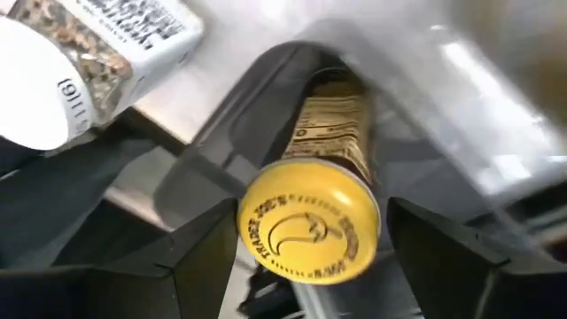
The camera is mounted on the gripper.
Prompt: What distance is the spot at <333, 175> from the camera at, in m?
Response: Around 0.089 m

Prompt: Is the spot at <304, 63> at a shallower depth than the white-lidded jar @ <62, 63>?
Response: No

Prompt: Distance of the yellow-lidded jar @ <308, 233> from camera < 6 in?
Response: Yes

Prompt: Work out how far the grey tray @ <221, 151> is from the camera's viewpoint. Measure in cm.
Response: Around 23.4 cm

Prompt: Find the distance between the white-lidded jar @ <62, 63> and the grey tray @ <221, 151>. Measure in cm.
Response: Around 14.5 cm

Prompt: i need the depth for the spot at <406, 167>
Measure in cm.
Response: Around 20.6 cm

